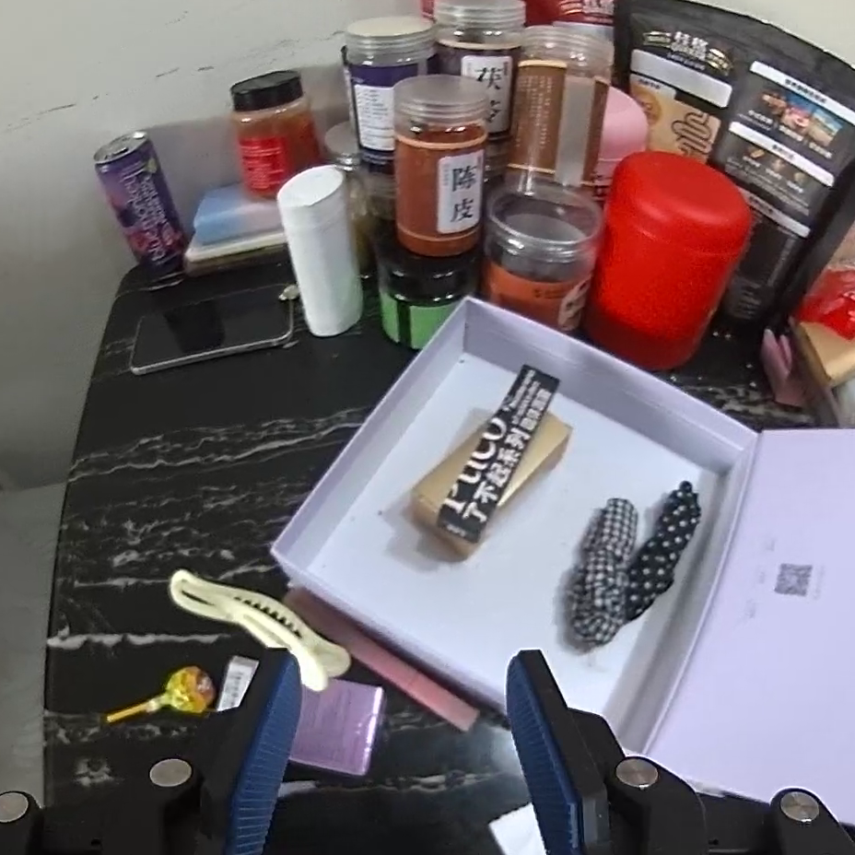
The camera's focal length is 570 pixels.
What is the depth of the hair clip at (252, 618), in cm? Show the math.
Actual span ≈ 11.2 cm
Edges: (178, 571), (340, 675)
Apparent span = √((340 − 178)² + (675 − 571)²) = 193 px
Distance from the camera = focal length × actual span / apparent span = 570 × 11.2 / 193 = 33.1 cm
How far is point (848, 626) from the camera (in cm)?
20.1
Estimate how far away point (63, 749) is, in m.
0.30
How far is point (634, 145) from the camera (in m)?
0.33
